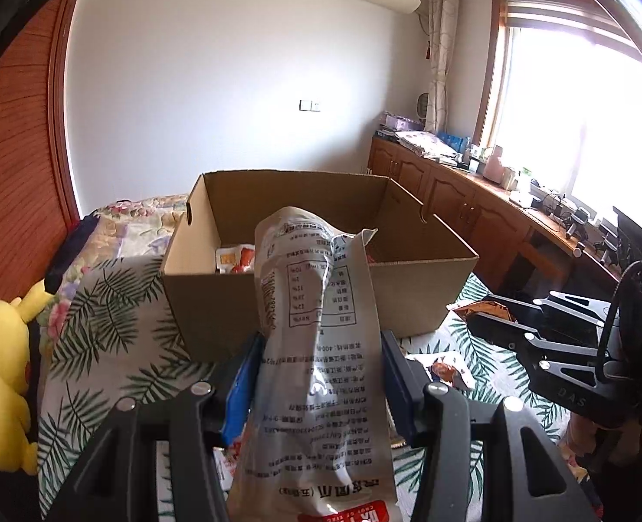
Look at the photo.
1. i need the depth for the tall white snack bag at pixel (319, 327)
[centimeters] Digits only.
9.8
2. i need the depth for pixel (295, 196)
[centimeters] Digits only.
40.0
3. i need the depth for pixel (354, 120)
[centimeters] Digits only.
193.7
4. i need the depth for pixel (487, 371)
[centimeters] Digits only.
26.8
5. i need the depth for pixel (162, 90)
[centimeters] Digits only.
128.8
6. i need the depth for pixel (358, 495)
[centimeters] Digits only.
6.0
